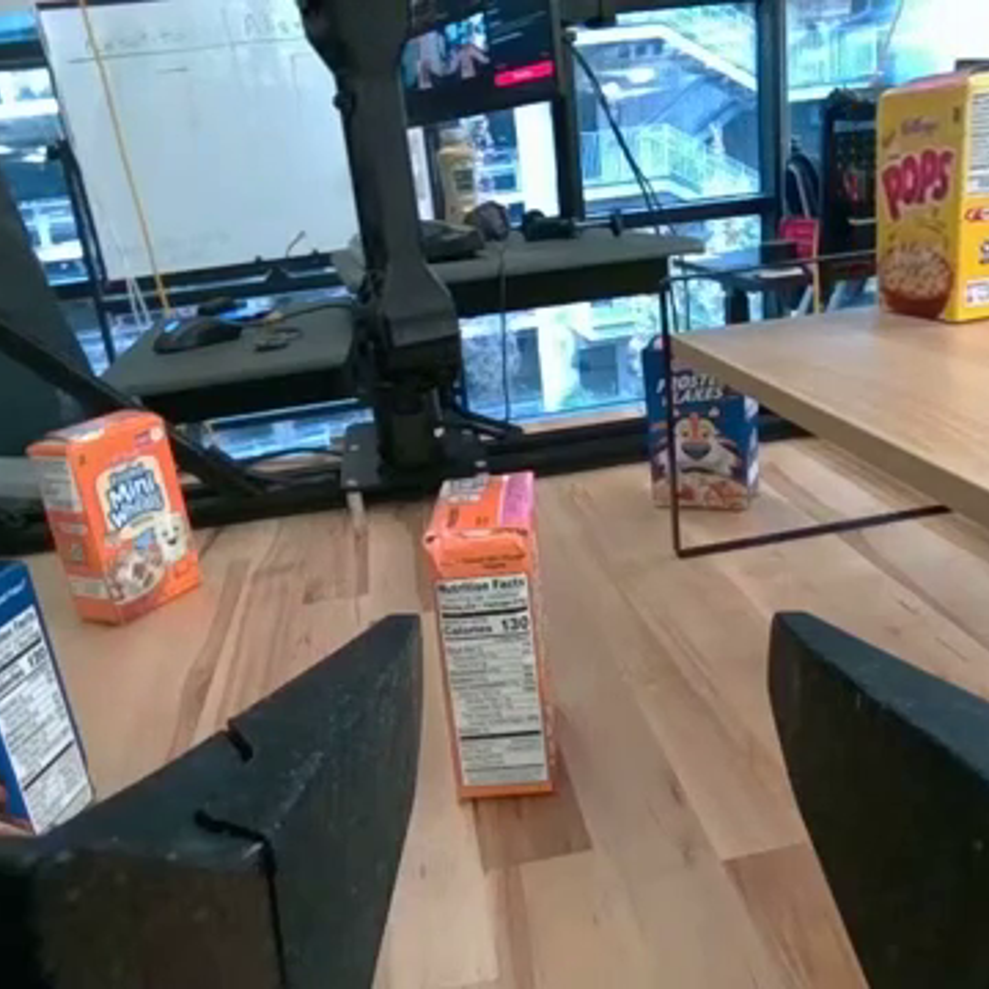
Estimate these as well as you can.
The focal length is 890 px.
Input: Between the orange box @ <105, 465> and the yellow box @ <954, 119>, which is further from where the shot was taken? Return JSON.
Output: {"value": "orange box"}
Input: The orange box @ <105, 465> — real length in mm? Return JSON.
Output: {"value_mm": 128}
